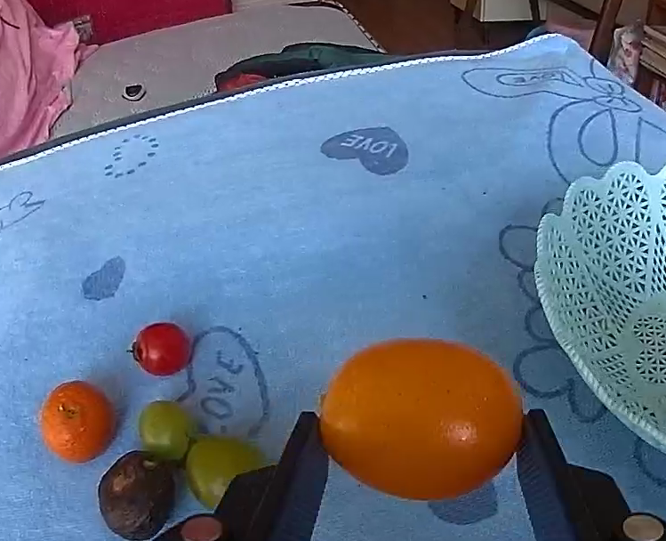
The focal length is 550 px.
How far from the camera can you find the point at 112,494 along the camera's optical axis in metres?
0.21

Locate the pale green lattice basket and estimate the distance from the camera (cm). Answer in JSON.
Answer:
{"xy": [660, 268], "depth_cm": 27.9}

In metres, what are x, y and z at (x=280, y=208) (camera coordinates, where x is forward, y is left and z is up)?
(0.373, 0.036, 0.042)

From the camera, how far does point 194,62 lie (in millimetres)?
1668

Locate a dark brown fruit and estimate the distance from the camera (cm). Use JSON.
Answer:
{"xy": [137, 495], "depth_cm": 20.4}

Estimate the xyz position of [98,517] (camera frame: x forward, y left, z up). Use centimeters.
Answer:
(22.0, 11.4, -11.2)

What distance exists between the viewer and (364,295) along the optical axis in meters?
0.31

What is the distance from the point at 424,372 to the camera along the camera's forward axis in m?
0.11

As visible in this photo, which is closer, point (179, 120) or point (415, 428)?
point (415, 428)

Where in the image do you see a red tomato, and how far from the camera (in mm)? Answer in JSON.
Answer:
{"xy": [162, 348], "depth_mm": 269}

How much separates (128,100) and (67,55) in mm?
633

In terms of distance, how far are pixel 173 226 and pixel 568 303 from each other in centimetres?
26.1

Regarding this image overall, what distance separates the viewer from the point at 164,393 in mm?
270

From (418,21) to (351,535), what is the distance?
333.5cm

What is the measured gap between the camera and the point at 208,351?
11.36 inches

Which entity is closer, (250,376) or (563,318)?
(563,318)

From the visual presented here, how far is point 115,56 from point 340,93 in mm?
1772

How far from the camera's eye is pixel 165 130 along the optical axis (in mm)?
492

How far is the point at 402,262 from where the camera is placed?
322mm

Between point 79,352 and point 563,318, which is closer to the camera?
point 563,318

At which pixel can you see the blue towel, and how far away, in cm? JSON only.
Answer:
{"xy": [251, 232], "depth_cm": 35.7}
